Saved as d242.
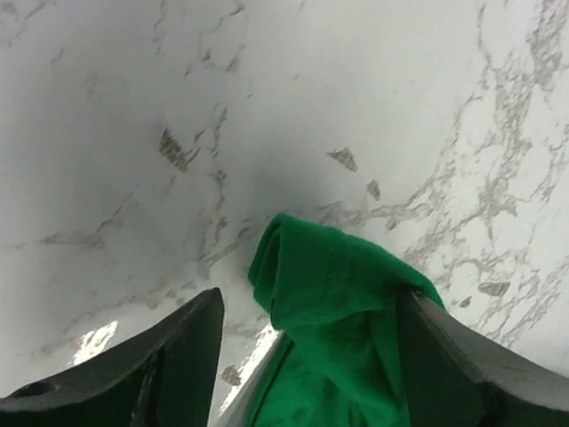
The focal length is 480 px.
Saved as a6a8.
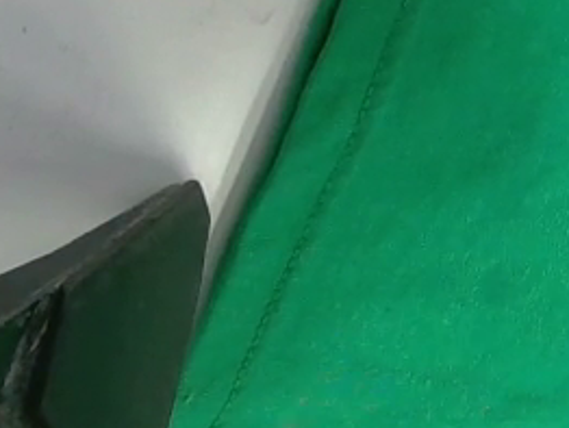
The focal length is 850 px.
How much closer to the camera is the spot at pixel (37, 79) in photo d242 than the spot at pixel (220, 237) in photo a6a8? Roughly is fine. 40 mm
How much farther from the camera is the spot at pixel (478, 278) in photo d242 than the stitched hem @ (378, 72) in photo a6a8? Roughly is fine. 72 mm
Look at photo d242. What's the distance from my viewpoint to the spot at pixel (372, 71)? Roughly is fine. 173 mm
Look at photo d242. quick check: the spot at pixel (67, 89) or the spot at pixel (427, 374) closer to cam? the spot at pixel (427, 374)
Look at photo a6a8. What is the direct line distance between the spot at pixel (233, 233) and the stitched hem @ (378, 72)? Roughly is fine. 41 mm
